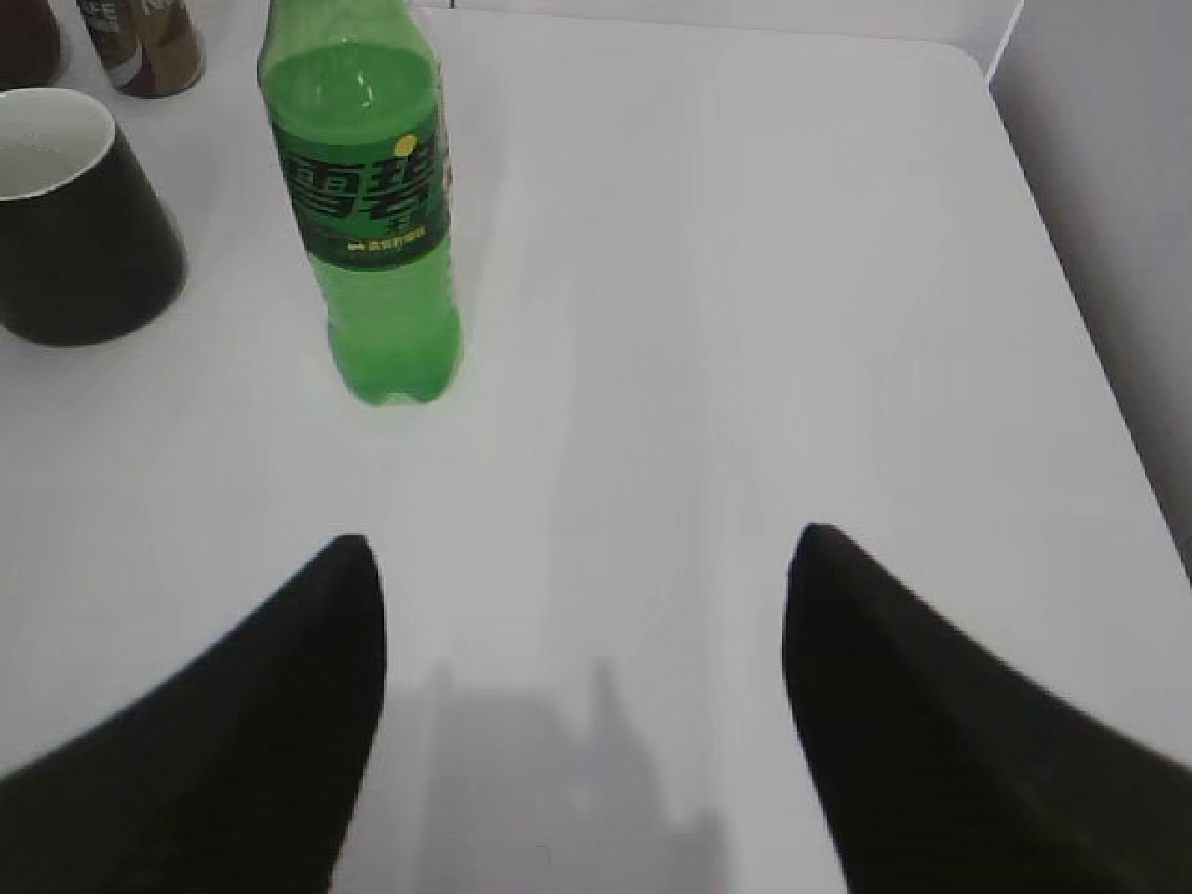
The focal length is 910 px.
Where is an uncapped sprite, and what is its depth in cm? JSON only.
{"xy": [375, 224], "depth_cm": 32.3}
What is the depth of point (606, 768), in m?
0.325
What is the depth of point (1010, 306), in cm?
47.1
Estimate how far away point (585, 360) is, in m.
0.440
